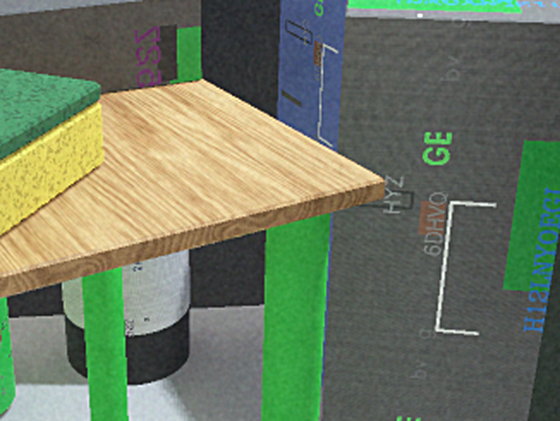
<question>Give me the depth of point <397, 88>. Measure in cm. A rough figure will do.</question>
<answer>About 43 cm</answer>
<question>Give me the depth of point <468, 378>. Measure in cm. A rough figure will do.</question>
<answer>About 49 cm</answer>
<question>Give me the depth of point <328, 91>. Measure in cm. A rough figure will do.</question>
<answer>About 60 cm</answer>
<question>Give me the depth of point <109, 373>. Measure in cm. A rough figure will do.</question>
<answer>About 55 cm</answer>
<question>Give me the depth of point <263, 86>. Measure in cm. A rough figure will do.</question>
<answer>About 108 cm</answer>
<question>Give me the depth of point <421, 280>. Measure in cm. A rough figure will do.</question>
<answer>About 47 cm</answer>
